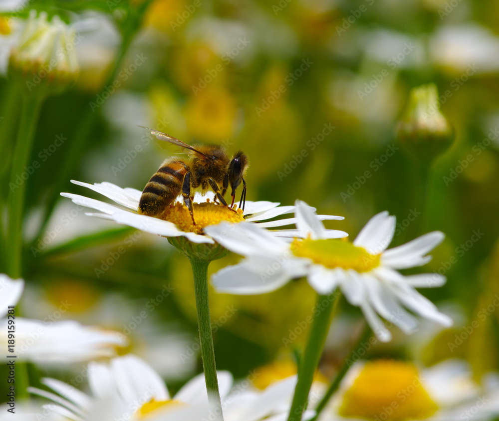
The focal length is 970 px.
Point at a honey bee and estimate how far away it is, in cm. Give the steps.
Location: (193, 177)
Edge pixels: (143, 189), (248, 163)
Size in pixels = √((248 − 143)² + (189 − 163)²) = 108 px
Actual size ≈ 1.5 cm
Depth = focal length × actual size ÷ size in pixels = 970 × 1.5 ÷ 108 = 13.5 cm
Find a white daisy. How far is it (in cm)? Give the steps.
Location: (182, 214)
Edge pixels: (61, 194), (346, 234)
Size in pixels = √((346 − 61)² + (234 − 194)²) = 288 px
Actual size ≈ 3.1 cm
Depth = focal length × actual size ÷ size in pixels = 970 × 3.1 ÷ 288 = 10.4 cm
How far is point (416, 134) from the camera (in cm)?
13.2
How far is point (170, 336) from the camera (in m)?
0.191
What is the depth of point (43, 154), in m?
0.192
